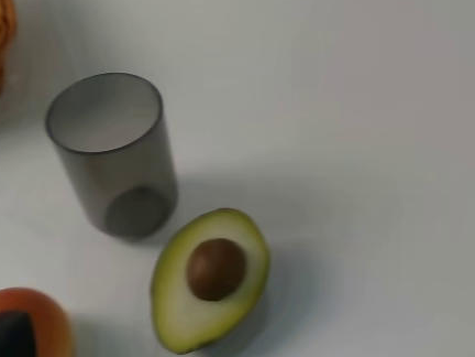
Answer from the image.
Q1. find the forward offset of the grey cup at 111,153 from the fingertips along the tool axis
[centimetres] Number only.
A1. 25.6

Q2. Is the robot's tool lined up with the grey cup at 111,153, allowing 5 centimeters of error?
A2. No.

